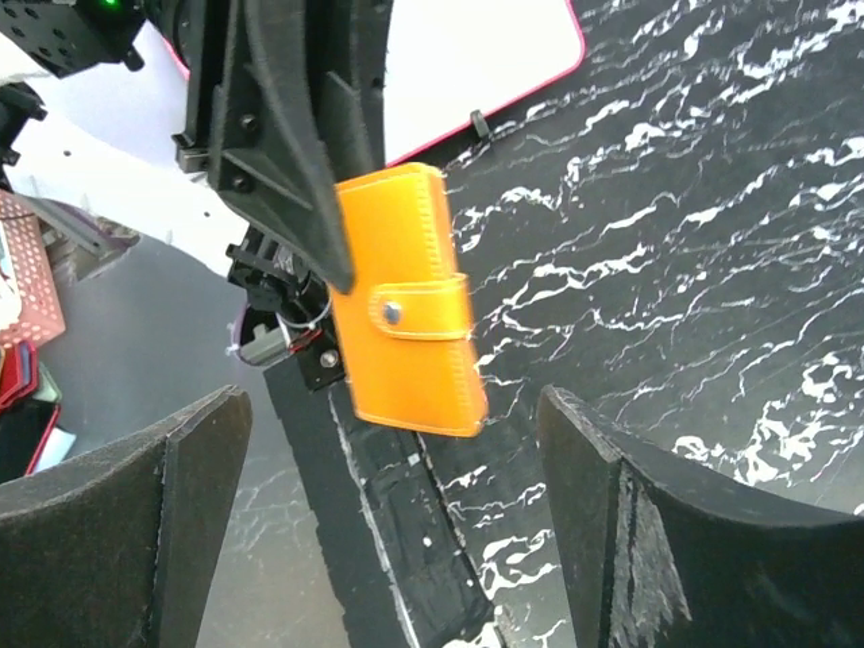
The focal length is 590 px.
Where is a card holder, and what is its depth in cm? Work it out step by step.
Location: (401, 317)
Endpoints: (380, 171), (421, 431)
Apparent size = sqrt((421 - 380)**2 + (431 - 171)**2) = 263 px
Real size ~ 10.3 cm
Depth = focal length * real size / apparent size = 590 * 10.3 / 263 = 23.1 cm
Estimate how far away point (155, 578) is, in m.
0.094
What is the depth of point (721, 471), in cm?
46.8
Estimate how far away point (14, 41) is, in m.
0.320
